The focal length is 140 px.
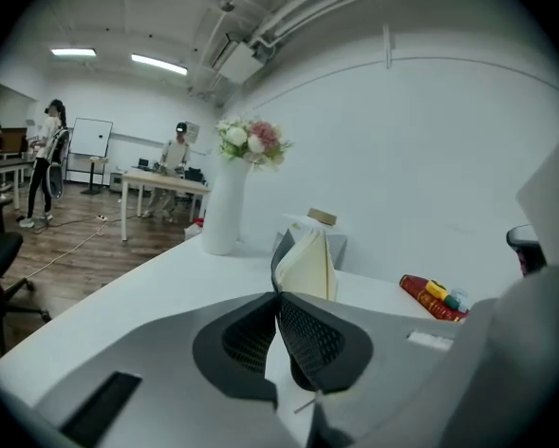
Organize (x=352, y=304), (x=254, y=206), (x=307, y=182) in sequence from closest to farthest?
1. (x=352, y=304)
2. (x=307, y=182)
3. (x=254, y=206)

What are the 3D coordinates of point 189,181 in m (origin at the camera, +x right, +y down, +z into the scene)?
(-1.538, -0.715, 2.149)

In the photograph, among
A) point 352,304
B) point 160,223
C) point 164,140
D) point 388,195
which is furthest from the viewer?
point 164,140

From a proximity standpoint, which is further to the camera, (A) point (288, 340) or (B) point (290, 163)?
(B) point (290, 163)

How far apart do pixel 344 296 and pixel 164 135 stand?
5217 mm

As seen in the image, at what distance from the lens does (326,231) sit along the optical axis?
672mm

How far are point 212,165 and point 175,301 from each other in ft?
13.752

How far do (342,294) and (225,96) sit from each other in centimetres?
520.2

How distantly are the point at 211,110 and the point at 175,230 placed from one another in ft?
13.054

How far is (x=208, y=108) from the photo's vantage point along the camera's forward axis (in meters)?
3.462

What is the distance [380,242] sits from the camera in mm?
683

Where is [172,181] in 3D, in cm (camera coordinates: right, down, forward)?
(-145.8, -56.7, 163.2)

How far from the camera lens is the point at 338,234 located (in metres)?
0.732

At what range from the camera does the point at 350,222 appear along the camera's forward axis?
82.0 centimetres

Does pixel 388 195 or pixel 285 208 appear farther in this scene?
pixel 285 208

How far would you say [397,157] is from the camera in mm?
616

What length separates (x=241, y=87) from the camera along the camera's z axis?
2.633m

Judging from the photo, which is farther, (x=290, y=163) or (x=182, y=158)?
(x=182, y=158)

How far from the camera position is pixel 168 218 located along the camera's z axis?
2.339 metres

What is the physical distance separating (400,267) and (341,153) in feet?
2.597

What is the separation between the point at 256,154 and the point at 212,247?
254 mm

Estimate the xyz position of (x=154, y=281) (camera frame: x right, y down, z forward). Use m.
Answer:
(-0.219, 0.103, 0.194)

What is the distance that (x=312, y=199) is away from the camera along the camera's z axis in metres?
1.046
